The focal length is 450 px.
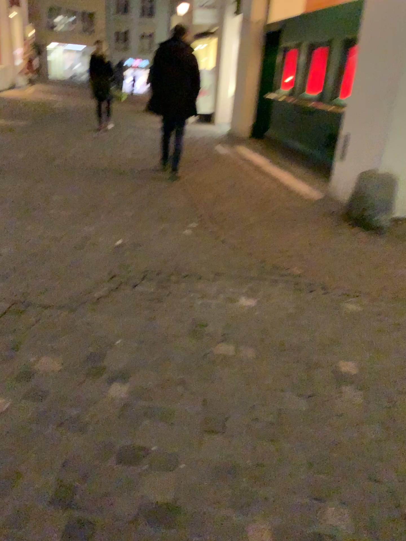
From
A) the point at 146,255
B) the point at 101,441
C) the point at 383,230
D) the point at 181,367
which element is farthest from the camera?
the point at 383,230

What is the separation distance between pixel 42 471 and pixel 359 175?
391 cm

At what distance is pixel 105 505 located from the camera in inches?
53.7

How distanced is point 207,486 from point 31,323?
120cm

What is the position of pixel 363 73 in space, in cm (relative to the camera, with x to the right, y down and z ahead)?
(166, -197, 462)

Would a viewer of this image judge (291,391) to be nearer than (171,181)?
Yes

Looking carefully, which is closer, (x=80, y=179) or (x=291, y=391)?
(x=291, y=391)

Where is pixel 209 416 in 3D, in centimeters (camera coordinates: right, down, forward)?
(3, 59, 175)

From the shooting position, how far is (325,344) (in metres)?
2.30

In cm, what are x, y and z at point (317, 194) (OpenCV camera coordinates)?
(127, -77, 495)

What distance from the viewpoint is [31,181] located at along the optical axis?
14.5 ft

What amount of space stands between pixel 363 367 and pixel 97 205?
268cm

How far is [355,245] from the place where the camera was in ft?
12.1

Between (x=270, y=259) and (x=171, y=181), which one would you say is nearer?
(x=270, y=259)

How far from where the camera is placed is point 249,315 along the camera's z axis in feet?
8.18

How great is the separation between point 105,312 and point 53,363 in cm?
47

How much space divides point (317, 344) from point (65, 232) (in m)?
1.99

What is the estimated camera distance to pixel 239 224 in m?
3.88

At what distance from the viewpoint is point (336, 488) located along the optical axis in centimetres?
150

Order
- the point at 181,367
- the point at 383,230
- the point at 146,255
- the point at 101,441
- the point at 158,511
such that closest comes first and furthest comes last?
the point at 158,511, the point at 101,441, the point at 181,367, the point at 146,255, the point at 383,230

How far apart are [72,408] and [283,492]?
82 cm

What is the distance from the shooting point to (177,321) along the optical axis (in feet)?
7.73

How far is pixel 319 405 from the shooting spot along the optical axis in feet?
6.11
